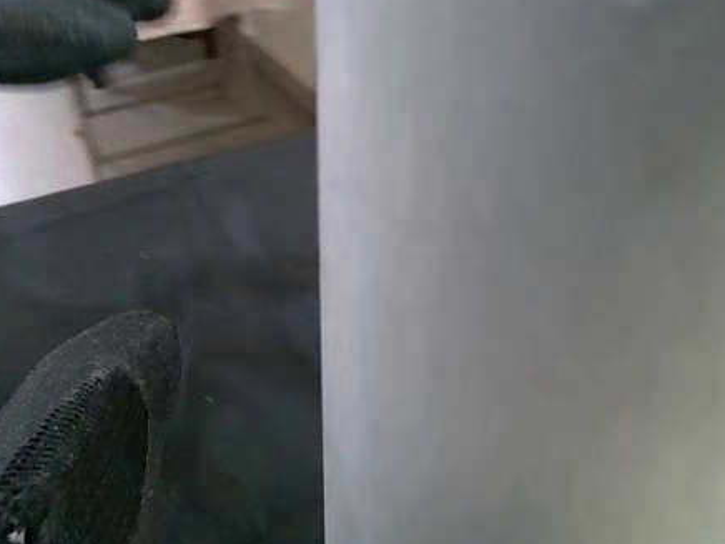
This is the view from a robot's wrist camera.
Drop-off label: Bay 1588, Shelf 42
[request] So how far away from us is the spot at (564, 260) in this picture?
[reply] ~4.8 cm
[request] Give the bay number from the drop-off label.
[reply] Bay 1588
[request] Estimate the distance between the camera and the spot at pixel (559, 82).
[reply] ~4.2 cm
[request] Compute the depth of the spot at pixel (39, 448) in camera coordinates.
[reply] ~6.4 cm
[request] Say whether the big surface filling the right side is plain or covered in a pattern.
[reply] It is plain, with no pattern on it.
[request] Say how far the spot at pixel (651, 170) is from the spot at (564, 260).
[reply] ~0.8 cm
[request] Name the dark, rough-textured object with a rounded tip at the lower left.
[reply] It looks like one of the gripper's fingers.
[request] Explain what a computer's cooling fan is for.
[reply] It moves air through the computer to carry heat away from its parts.
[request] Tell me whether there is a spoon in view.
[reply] No, there isn't.
